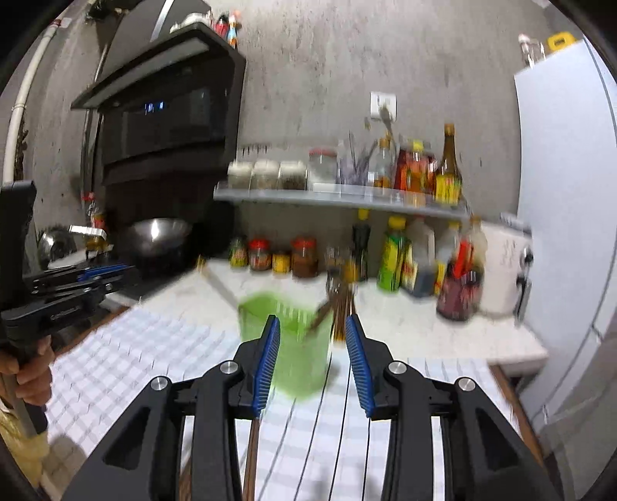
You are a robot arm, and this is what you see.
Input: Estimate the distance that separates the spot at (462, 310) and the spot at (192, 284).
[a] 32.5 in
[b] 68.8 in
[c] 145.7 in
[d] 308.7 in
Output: [a] 32.5 in
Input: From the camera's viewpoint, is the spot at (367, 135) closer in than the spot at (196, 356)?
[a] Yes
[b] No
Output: [b] No
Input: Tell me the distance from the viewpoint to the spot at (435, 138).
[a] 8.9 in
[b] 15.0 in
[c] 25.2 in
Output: [c] 25.2 in
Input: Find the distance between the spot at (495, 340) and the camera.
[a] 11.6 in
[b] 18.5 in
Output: [b] 18.5 in
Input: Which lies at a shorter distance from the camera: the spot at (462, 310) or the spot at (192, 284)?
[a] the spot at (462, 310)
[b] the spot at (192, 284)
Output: [a] the spot at (462, 310)
